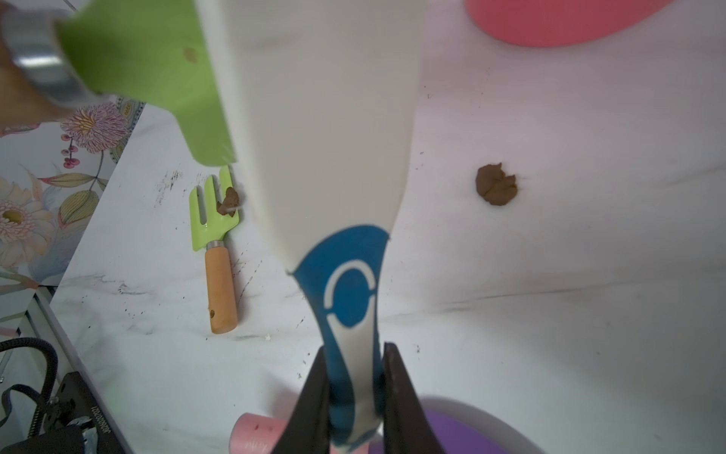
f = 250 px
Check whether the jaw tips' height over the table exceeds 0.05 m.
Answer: Yes
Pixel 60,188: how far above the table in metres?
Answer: 0.028 m
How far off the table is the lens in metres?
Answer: 0.205 m
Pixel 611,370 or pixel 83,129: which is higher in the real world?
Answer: Pixel 83,129
